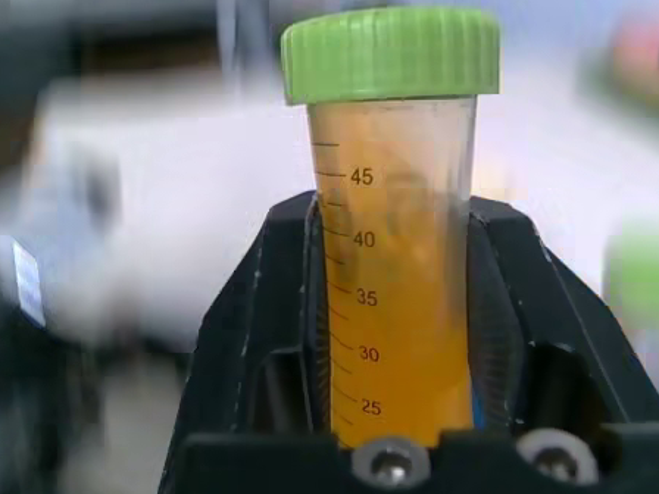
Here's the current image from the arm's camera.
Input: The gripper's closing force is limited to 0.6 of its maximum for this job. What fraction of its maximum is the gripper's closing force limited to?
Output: The closing force is limited to 0.6 of its maximum.
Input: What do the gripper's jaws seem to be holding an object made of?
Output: It seems to be made of translucent plastic.
Input: How far is the yellow test tube at column 392, row 300 from me, looking through this camera? Reply in plain English.
Output: That's 0.094 m.
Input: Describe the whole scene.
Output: A dark gripper holds an upright plastic tube with a green screw cap, printed volume marks and orange-yellow contents. The background is badly blurred, with a pale surface, dark shapes on the left and a green patch on the right.
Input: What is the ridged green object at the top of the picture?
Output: A screw cap
Input: Quick check: how far is the yellow test tube at column 392, row 300 from the point at column 359, row 141? Reply in plain English.
Output: They're about 0.026 m apart.
Input: Give an estimate of the distance between the point at column 368, row 61 and the point at column 530, row 330. Reply in plain English.
Output: roughly 0.039 m
